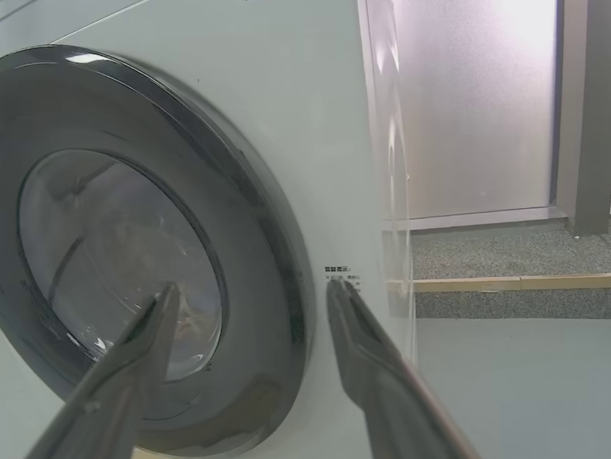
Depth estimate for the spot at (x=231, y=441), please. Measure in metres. The spot at (x=231, y=441) sits about 0.414 m away.
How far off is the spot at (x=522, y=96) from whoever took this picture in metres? I'd say 1.129 m.
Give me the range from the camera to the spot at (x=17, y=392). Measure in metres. That's 1.051 m.
